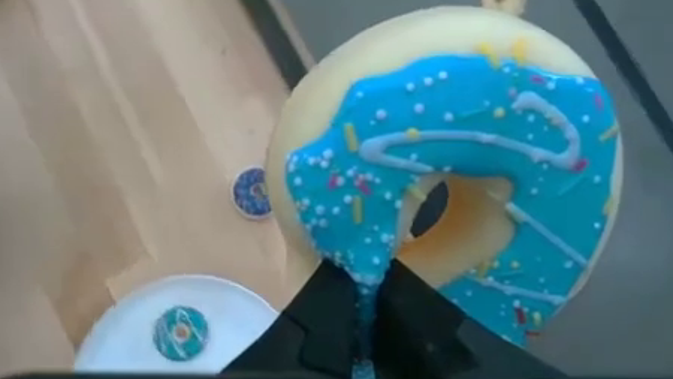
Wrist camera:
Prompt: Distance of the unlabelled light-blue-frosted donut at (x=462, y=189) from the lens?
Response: ~10.5cm.

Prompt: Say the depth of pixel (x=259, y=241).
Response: ~46.0cm.

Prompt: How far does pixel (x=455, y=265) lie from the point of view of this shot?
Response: ~10.5cm.

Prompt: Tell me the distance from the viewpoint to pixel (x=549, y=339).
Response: ~138.1cm.

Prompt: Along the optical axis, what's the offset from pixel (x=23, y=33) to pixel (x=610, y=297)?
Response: ~100.0cm.

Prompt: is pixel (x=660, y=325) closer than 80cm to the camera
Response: No.

